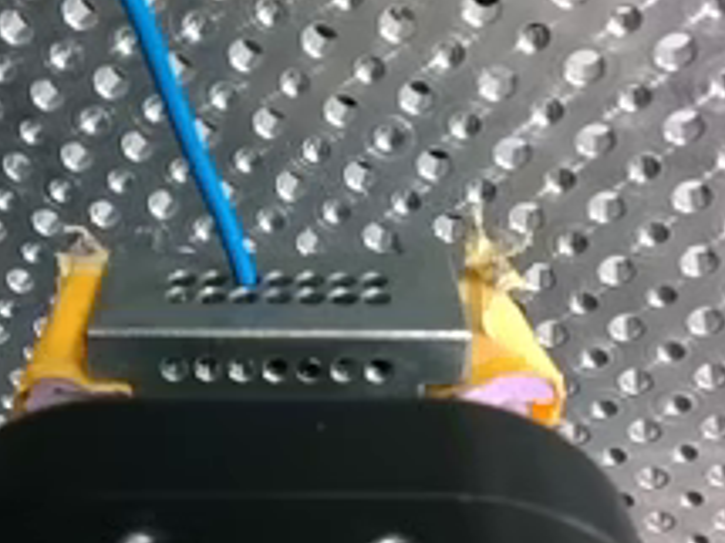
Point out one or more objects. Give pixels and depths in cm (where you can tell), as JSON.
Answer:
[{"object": "blue cable", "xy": [143, 35]}, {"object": "desk", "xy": [655, 72], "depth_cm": 24.1}, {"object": "connector", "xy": [271, 325], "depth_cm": 11.2}]

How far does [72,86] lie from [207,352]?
177 mm

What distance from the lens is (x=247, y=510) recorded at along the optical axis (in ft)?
0.25

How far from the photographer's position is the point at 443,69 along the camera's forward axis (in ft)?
0.81

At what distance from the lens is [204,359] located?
11.2cm

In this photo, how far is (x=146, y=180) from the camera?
0.927 ft

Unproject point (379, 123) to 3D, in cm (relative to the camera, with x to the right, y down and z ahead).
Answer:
(0.4, -3.8, 26.0)

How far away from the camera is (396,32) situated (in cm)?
24.5

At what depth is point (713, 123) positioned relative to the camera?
9.70 inches

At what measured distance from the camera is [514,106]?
0.824 ft

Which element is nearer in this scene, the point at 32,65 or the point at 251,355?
the point at 251,355

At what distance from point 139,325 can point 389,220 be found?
17.1cm

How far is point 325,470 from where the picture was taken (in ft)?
0.26

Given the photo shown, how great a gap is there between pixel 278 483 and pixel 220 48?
0.19 metres

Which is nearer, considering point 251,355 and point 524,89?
point 251,355

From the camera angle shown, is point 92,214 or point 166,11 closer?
point 166,11

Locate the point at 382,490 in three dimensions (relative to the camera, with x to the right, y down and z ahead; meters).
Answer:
(0.001, 0.017, 0.078)

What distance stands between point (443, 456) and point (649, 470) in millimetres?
260
